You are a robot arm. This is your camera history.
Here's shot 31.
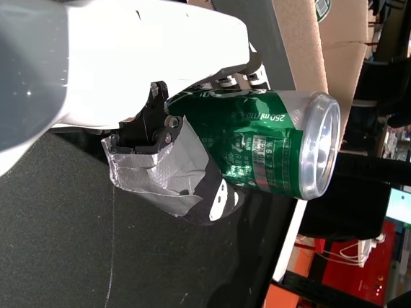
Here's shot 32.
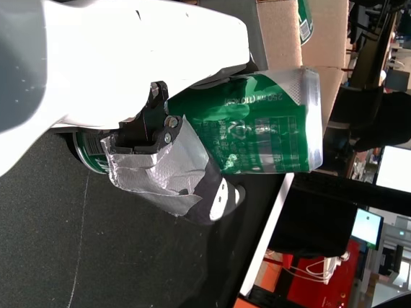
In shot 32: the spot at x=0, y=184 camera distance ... 14.0 cm.
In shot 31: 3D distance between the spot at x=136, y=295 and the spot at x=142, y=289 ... 0.6 cm.
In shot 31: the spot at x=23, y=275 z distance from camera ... 14.9 cm.
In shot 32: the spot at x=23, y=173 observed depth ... 14.8 cm.
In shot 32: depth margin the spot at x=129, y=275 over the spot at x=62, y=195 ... 6.6 cm.
